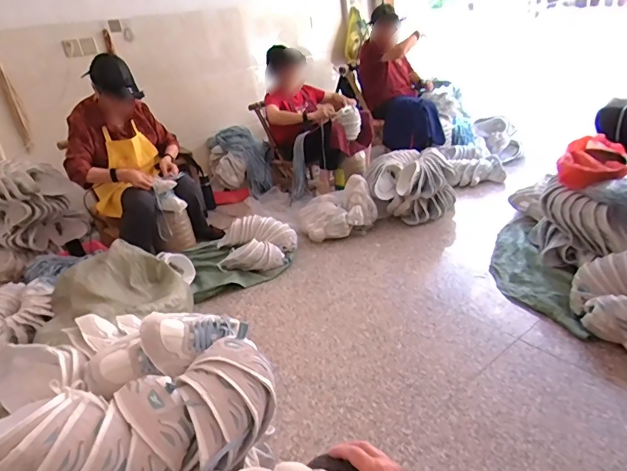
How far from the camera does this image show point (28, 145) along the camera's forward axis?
2226mm

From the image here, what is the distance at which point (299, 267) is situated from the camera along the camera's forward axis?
187.7 cm

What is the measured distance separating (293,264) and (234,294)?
0.320 meters

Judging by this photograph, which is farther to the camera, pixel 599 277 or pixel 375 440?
pixel 599 277

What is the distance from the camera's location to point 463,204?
2.290 m

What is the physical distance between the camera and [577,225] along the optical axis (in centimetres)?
149.2

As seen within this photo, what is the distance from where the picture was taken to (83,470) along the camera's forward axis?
58.3cm

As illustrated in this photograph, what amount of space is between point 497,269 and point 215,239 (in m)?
1.338

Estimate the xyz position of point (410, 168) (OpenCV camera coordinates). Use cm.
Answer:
(45.9, -31.8, 202.8)

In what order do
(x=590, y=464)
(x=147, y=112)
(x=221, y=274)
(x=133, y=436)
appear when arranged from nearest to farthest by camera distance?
1. (x=133, y=436)
2. (x=590, y=464)
3. (x=221, y=274)
4. (x=147, y=112)

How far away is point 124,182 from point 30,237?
57.9cm

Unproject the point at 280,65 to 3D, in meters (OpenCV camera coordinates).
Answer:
(-0.179, -0.909, 2.295)

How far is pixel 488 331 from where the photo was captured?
1.390 meters

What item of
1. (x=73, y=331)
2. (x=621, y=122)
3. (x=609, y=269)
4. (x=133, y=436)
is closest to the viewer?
(x=133, y=436)

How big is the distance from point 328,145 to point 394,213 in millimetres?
551

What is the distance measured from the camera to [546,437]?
1.038 metres

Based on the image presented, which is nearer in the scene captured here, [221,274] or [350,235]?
[221,274]

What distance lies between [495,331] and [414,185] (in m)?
0.906

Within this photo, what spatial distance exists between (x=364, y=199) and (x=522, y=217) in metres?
0.731

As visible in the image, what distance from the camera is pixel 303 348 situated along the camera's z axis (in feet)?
4.616

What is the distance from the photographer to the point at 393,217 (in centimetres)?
220.6

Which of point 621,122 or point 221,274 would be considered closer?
point 221,274

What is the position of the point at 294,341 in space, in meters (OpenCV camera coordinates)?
(-0.064, 0.356, 1.446)
